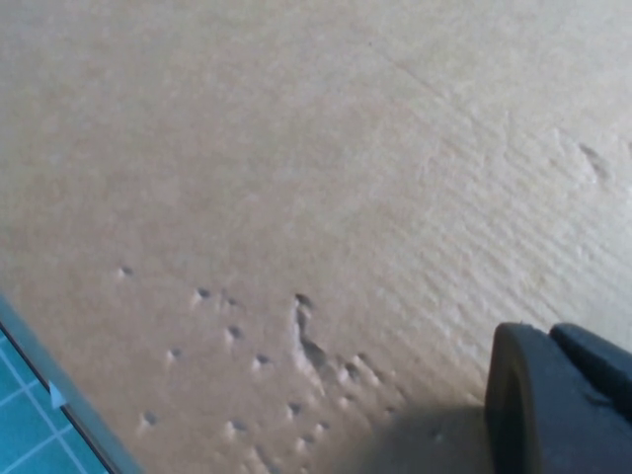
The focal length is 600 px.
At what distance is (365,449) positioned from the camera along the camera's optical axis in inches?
4.28

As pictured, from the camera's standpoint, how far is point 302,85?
156mm

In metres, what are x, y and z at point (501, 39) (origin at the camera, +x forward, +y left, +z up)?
(0.174, -0.053, 0.058)

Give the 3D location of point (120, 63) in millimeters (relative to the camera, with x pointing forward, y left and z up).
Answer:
(153, 50, 45)

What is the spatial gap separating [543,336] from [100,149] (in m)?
0.10

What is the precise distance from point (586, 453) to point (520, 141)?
0.10 m

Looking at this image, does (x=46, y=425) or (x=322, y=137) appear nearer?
(x=322, y=137)

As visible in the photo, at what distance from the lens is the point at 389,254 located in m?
0.13

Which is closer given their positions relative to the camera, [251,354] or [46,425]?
[251,354]

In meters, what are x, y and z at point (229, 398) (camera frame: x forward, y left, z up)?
(0.111, 0.016, -0.029)

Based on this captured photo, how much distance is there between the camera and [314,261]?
5.04 inches

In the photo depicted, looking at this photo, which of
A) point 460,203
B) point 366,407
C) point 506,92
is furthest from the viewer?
point 506,92

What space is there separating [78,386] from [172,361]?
1.7 cm

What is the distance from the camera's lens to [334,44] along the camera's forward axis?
166 mm

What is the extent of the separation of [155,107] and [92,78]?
18 mm

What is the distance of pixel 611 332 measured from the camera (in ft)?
0.41

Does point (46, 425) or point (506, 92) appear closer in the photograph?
point (506, 92)

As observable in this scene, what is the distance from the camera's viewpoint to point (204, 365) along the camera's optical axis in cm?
11.3

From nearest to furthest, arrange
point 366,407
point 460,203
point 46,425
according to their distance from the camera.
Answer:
point 366,407 → point 460,203 → point 46,425

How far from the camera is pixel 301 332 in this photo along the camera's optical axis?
4.68 inches

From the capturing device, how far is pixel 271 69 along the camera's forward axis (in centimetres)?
15.8

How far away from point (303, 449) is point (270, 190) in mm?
58

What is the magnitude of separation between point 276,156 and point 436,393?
0.213ft
